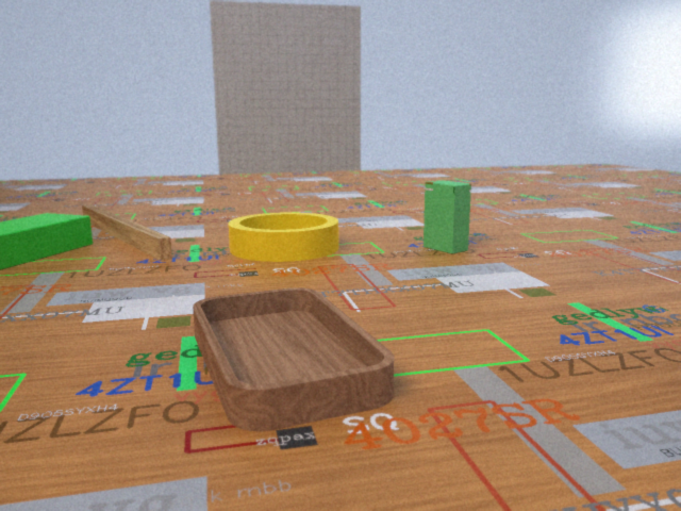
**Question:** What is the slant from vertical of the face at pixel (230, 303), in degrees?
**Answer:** 0

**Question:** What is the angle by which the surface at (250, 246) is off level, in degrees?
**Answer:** 90

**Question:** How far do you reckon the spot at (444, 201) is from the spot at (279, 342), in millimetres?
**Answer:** 241

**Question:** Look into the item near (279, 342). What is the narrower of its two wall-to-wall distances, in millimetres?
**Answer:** 61

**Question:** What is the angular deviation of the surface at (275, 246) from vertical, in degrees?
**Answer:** 0

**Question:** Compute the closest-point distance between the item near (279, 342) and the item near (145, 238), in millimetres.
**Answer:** 168

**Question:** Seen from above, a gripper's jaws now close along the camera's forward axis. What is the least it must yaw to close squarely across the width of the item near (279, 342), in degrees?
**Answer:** 68

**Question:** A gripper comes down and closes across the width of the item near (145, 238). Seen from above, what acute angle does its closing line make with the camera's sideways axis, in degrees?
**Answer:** 37

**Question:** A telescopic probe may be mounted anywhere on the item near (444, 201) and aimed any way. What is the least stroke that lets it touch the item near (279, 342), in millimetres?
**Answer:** 186

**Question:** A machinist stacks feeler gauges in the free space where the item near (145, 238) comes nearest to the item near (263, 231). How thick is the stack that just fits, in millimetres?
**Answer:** 48

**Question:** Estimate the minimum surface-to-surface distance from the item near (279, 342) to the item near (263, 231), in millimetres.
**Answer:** 128

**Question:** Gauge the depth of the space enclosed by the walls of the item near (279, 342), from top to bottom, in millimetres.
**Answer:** 13

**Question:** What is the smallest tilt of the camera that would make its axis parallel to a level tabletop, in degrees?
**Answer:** 14

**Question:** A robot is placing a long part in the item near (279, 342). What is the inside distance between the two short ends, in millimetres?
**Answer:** 110

